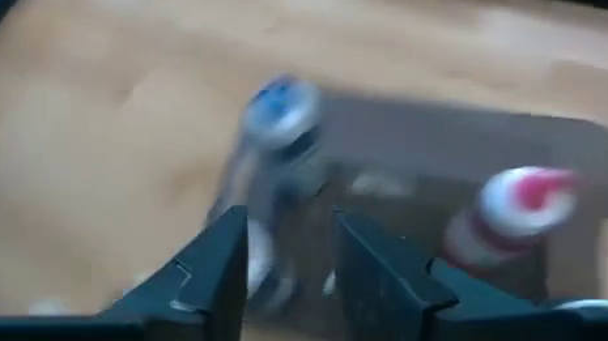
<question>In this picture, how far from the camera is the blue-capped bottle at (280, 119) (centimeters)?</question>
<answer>Its depth is about 22.5 cm.</answer>
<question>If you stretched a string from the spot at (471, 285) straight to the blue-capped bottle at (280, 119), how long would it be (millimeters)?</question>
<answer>Just about 167 mm.</answer>
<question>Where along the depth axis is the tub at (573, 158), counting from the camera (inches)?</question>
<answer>9.5 in.</answer>
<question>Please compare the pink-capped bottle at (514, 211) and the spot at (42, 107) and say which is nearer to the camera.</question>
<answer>The pink-capped bottle at (514, 211) is nearer the lens.</answer>
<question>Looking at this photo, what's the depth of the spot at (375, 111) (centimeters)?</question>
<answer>33.1 cm from the camera.</answer>
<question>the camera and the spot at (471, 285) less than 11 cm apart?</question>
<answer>Yes</answer>
